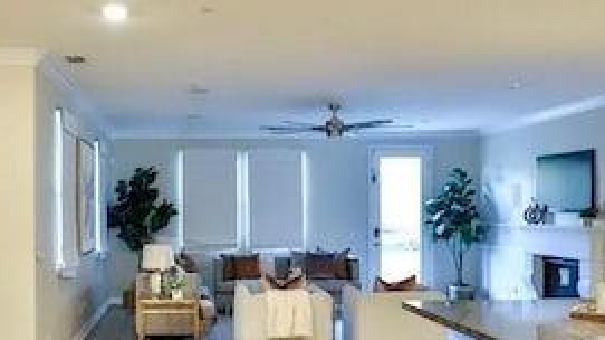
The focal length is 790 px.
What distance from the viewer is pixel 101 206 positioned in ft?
33.9

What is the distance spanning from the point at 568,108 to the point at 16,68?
20.8 feet

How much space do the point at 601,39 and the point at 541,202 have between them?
4515 millimetres

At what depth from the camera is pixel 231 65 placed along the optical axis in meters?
6.44

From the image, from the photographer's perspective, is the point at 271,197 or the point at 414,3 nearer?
the point at 414,3

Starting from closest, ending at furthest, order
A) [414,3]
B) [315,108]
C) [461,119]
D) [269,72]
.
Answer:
[414,3]
[269,72]
[315,108]
[461,119]

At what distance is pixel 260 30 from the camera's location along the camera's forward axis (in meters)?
5.23

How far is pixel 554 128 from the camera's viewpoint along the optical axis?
10.0m

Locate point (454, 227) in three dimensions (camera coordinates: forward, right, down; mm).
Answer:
(11749, 2124, 832)

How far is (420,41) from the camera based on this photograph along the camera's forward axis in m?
5.78

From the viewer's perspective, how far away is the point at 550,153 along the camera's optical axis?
33.2ft

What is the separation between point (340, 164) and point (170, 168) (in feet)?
8.40

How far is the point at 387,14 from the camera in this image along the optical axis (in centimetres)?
497

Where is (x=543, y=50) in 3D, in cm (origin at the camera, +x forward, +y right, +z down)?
(626, 174, -87)

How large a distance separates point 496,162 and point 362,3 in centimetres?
759

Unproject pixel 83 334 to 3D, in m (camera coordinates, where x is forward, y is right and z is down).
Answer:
(8.22, -2.35, 1.77)

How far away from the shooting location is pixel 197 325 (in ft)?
24.9

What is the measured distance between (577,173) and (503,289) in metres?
2.83

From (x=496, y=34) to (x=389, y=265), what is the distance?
23.1ft

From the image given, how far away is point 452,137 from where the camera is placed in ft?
41.1

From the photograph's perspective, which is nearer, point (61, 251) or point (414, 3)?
point (414, 3)

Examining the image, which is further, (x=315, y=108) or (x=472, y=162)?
(x=472, y=162)

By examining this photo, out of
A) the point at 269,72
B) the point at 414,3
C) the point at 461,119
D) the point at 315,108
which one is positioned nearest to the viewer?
the point at 414,3
